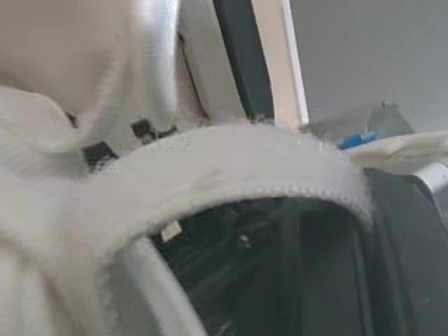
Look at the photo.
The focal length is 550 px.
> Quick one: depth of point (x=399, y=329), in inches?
2.3 inches
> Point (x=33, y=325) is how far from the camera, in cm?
7.5 centimeters
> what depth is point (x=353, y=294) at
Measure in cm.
6.1 centimeters
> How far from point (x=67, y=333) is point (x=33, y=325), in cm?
0.4 centimeters
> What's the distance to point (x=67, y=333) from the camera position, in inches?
3.0 inches
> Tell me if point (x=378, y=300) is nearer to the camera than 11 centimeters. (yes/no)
yes
